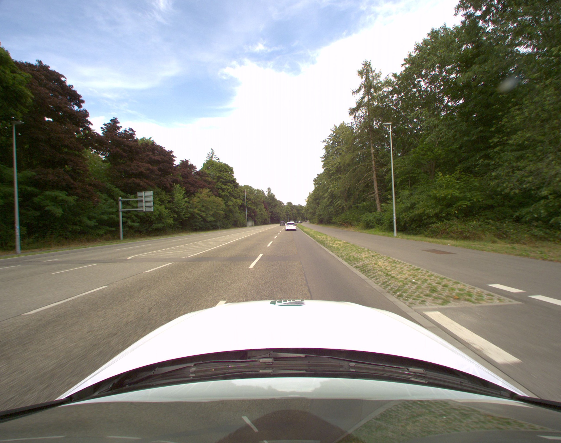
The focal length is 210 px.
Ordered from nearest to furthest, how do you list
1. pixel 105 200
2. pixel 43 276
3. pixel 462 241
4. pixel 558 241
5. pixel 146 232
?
1. pixel 43 276
2. pixel 558 241
3. pixel 462 241
4. pixel 105 200
5. pixel 146 232

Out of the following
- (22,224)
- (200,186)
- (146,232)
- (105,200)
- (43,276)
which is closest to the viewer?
(43,276)

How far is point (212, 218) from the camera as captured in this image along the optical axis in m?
41.7

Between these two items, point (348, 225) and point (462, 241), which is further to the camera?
point (348, 225)

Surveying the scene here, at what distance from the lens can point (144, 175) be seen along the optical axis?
28.8 meters

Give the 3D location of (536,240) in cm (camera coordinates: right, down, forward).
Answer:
(1020, 80, 849)

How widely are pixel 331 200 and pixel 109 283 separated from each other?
38.4m

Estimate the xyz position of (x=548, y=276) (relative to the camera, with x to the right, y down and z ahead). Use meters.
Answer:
(6.04, 1.28, 4.81)

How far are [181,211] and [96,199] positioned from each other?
595 inches

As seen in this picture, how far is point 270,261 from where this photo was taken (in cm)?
801

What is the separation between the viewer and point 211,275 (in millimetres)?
6209

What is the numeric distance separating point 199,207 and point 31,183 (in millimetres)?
21548

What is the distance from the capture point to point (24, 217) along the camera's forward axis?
15.9 metres

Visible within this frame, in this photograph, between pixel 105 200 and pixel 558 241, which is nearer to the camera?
pixel 558 241

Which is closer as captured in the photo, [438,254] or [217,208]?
[438,254]

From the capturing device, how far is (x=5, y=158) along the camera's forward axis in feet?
58.6

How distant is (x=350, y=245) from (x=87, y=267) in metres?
11.8

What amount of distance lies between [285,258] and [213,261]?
2.90 meters

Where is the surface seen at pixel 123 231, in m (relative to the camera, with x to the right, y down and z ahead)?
(-19.04, 1.34, 24.83)

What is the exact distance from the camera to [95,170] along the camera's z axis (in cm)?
2622

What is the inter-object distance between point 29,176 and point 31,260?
391 inches

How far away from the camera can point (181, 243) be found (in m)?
16.0

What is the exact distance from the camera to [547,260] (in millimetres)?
6260
